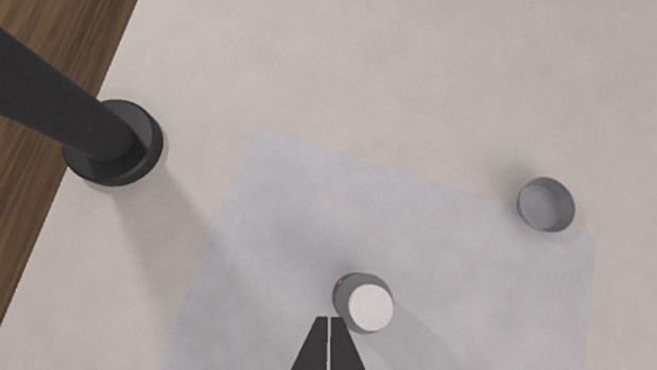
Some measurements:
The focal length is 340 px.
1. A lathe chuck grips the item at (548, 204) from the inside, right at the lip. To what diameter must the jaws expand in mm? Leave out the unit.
58
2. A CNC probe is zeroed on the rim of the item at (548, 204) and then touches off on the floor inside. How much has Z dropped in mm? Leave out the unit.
15
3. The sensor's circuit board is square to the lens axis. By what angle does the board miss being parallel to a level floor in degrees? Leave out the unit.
14
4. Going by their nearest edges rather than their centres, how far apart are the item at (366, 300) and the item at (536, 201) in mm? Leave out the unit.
171
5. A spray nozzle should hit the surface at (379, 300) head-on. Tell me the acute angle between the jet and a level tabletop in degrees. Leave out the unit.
90
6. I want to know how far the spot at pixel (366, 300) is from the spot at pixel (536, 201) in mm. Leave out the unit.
248
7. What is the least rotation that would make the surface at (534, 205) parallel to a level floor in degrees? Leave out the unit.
0
